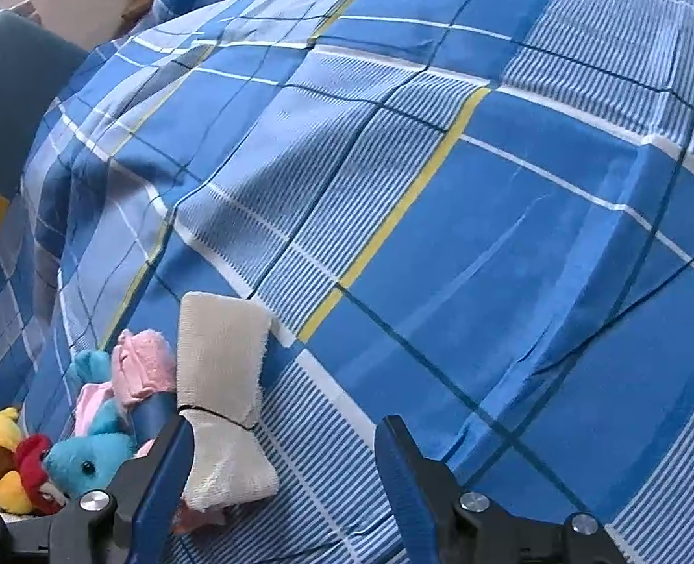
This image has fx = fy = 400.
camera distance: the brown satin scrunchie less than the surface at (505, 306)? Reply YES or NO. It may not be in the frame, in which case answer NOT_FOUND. NOT_FOUND
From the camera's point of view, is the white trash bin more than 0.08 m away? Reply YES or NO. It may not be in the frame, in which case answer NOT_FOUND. NOT_FOUND
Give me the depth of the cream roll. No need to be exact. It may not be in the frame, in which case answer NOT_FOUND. 0.18 m
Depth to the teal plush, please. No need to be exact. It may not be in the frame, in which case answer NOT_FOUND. 0.19 m
